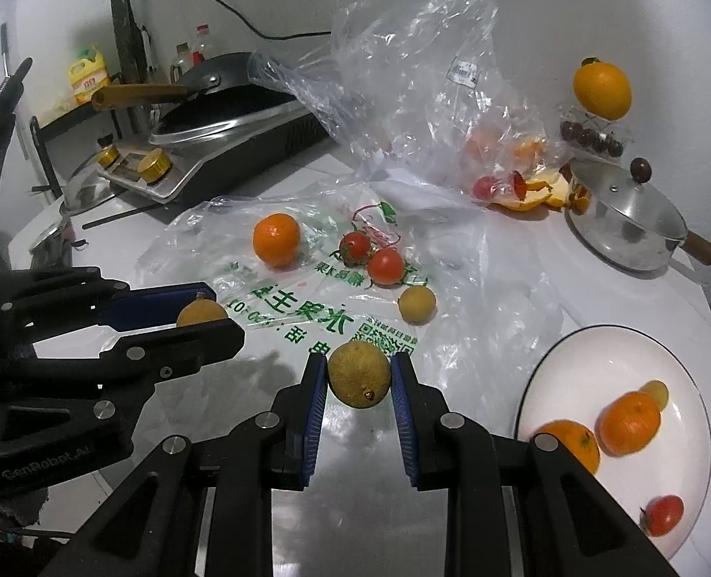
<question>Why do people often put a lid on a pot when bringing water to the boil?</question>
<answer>A lid traps heat and steam, so the water boils faster and less energy is wasted.</answer>
<question>How far would I have to move to get from pixel (465, 138) to pixel (273, 414) in a straight line? (Unit: millimetres) Number only.</question>
<answer>307</answer>
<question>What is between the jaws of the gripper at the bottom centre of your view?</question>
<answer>A small, round, yellow-brown fruit is held between the jaws.</answer>
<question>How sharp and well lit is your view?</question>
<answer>Fairly clear, with soft, even light</answer>
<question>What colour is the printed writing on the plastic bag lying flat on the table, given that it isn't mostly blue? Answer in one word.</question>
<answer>Green</answer>
<question>Ranking the steel induction cooker near (220, 150) and the dark wok near (220, 82) by distance from the camera, which comes out farther?</question>
<answer>dark wok</answer>
